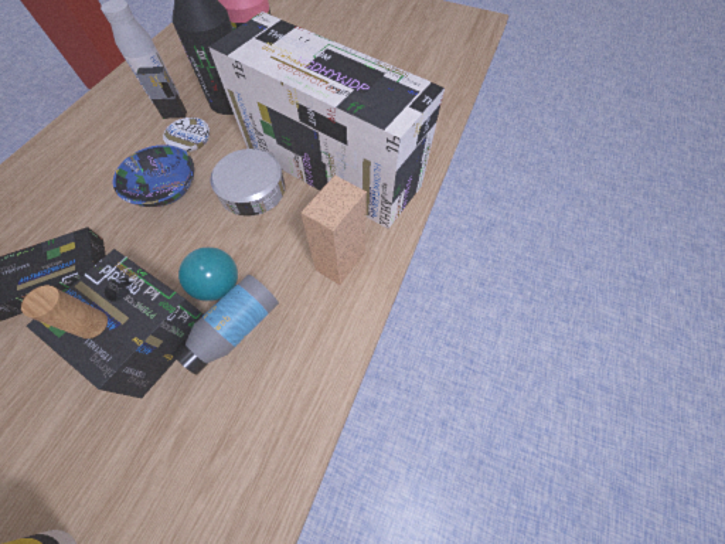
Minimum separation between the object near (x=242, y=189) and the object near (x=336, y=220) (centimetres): 9cm
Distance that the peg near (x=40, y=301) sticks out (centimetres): 5cm
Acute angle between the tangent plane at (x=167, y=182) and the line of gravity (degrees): 90 degrees
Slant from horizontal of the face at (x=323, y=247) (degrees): 90 degrees
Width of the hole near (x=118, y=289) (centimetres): 2cm
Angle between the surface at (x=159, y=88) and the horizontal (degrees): 90 degrees
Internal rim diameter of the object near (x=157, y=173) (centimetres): 9cm
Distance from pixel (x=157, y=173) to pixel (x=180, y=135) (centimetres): 7cm
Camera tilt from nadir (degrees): 27 degrees
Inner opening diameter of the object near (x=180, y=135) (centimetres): 6cm
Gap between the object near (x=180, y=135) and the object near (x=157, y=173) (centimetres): 2cm
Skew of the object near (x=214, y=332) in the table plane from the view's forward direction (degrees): 39 degrees
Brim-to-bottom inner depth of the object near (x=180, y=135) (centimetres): 1cm
